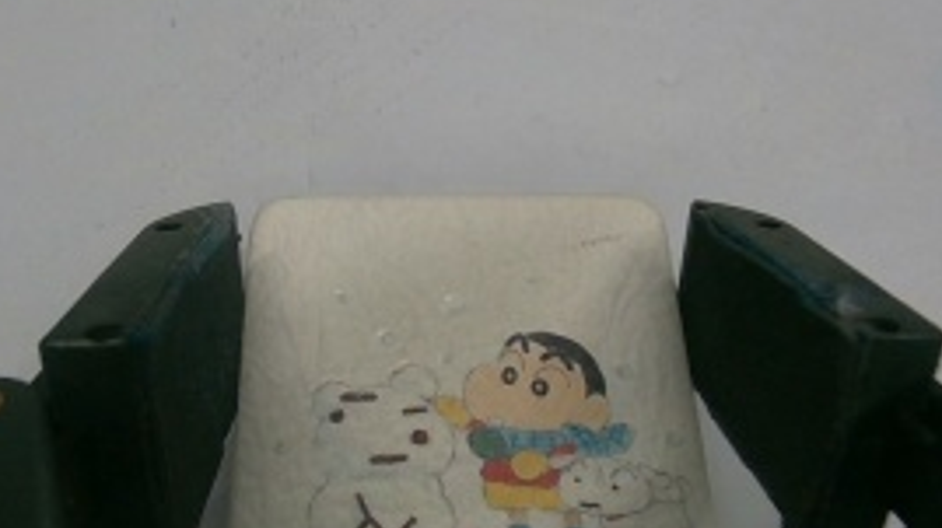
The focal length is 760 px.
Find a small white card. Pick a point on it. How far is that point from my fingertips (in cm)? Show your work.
Where the fingertips would meet: at (457, 275), depth ≈ 10.8 cm
Small white card: at (471, 498), depth ≈ 8.5 cm
Ahead = object depth − fingertip depth = 8.5 − 10.8 = -2.3 cm
Right of the fingertips ≈ 0.0 cm
Down from the fingertips ≈ 2.6 cm
Distance = √(ahead² + right² + down²) = √((-2.3)² + 0.0² + 2.6²) = 3.5 cm
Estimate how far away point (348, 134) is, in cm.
13.5
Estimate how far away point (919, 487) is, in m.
0.07
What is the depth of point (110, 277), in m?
0.08
